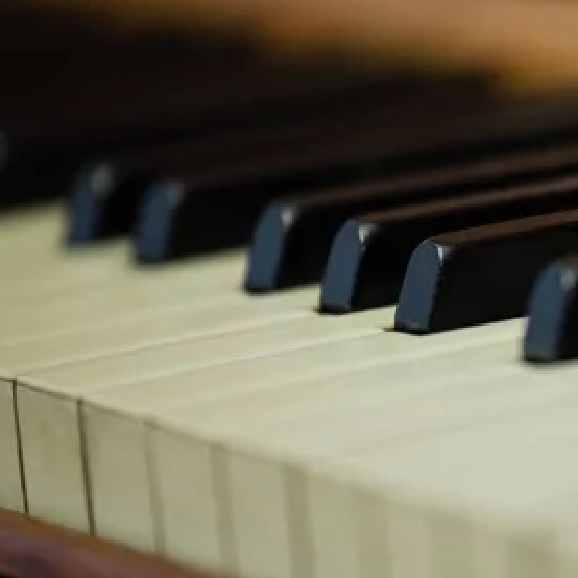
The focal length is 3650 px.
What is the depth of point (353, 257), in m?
0.479
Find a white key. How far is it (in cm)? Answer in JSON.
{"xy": [132, 368], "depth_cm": 45.4}
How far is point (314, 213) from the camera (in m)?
0.504
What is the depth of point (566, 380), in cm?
43.0
